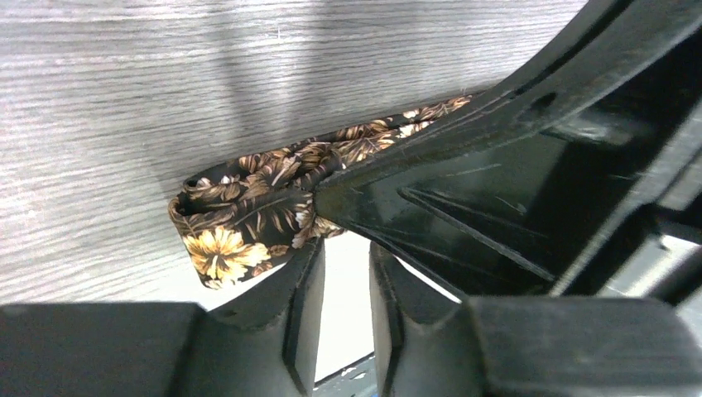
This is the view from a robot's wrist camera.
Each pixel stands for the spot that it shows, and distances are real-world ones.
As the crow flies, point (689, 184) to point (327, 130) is 117 millimetres.
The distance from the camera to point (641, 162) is 70 millimetres.
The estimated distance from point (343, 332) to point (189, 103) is 175 millimetres.
